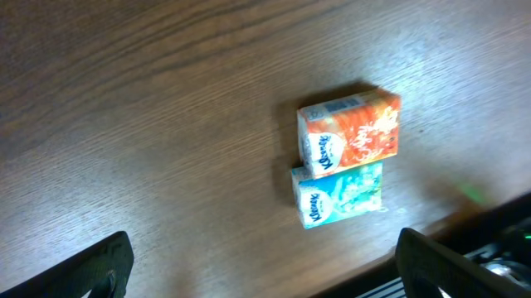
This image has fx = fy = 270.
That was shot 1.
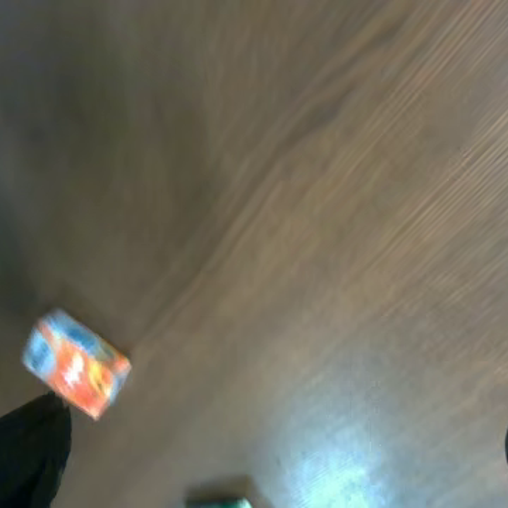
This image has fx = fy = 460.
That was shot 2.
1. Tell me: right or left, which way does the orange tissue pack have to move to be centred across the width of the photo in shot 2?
right
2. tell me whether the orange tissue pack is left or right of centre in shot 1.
right
